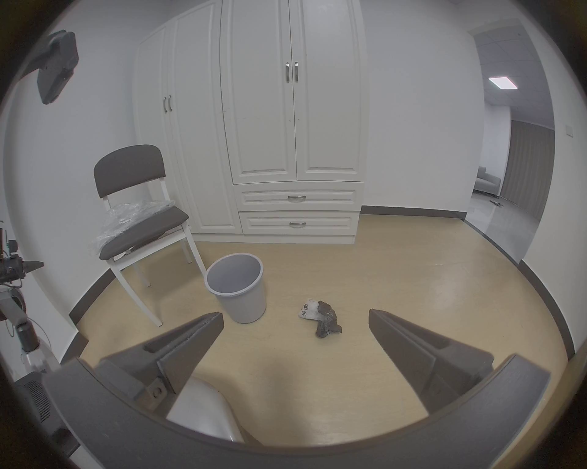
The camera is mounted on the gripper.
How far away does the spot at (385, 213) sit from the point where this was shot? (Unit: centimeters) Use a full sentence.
In this image, the depth of the spot at (385, 213) is roughly 150.4 centimeters.
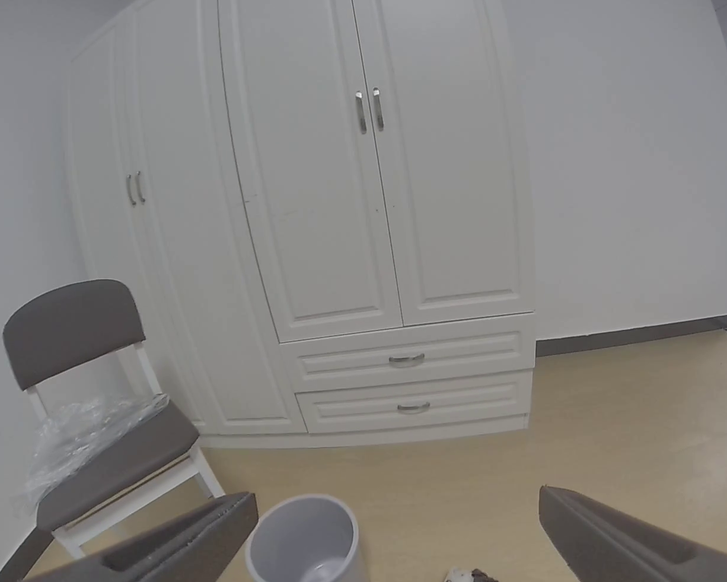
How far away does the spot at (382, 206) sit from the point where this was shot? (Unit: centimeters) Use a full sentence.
In this image, the depth of the spot at (382, 206) is roughly 82.7 centimeters.
